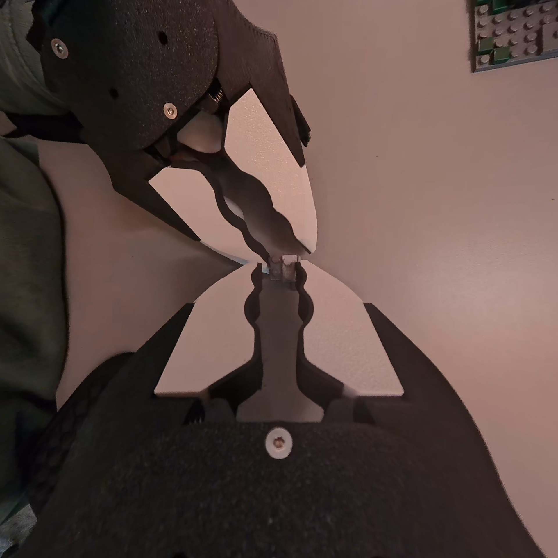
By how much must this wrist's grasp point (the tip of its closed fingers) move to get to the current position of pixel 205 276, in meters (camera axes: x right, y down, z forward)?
(-0.061, 0.007, 0.052)

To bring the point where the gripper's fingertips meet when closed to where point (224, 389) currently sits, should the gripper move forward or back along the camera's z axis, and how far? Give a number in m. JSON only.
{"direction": "back", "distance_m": 0.078}

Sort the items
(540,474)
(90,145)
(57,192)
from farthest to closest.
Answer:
(57,192) → (540,474) → (90,145)

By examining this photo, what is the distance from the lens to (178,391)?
0.063m

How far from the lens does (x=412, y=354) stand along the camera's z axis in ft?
0.240

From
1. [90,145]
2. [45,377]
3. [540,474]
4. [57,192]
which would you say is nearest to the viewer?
[90,145]

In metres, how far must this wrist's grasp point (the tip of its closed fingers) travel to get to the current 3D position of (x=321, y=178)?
0.080

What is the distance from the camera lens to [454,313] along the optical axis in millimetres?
153

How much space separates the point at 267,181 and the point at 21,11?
20.7 cm

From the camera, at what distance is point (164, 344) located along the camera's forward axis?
7.7 cm

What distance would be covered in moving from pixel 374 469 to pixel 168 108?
14.1 cm

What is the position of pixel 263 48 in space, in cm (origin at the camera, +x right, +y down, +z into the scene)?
(-0.6, -9.4, 9.5)

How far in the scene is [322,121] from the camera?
0.176m

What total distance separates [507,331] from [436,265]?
0.187ft

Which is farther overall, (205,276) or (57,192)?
(57,192)

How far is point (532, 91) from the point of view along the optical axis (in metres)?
0.146

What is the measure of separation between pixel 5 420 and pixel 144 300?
5.50 inches

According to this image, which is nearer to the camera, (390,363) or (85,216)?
(390,363)

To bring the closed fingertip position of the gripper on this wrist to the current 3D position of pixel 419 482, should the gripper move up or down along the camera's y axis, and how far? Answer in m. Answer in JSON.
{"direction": "down", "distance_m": 0.047}

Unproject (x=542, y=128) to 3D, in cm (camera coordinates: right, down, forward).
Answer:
(16.2, -9.2, 14.4)

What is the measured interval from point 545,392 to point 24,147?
1.603 ft

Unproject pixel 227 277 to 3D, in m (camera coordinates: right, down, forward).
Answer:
(-0.024, -0.001, 0.111)

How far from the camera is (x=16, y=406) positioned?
198 mm

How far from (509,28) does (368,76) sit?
0.083 m

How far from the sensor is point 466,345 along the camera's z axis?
0.151 m

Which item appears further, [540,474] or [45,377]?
[45,377]

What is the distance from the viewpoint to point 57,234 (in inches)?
8.79
